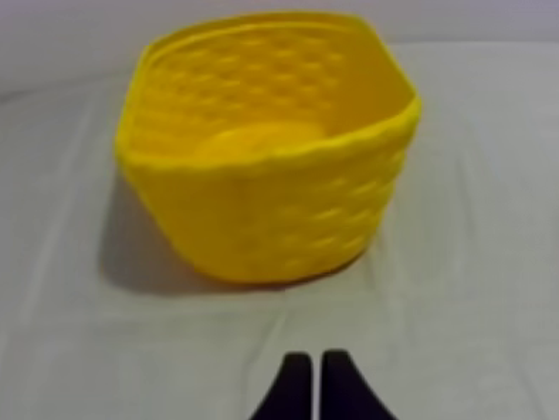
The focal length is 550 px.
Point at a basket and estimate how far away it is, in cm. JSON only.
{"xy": [273, 108], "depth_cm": 50.0}
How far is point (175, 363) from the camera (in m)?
0.35
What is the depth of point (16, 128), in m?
0.60
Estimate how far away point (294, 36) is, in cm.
46.1
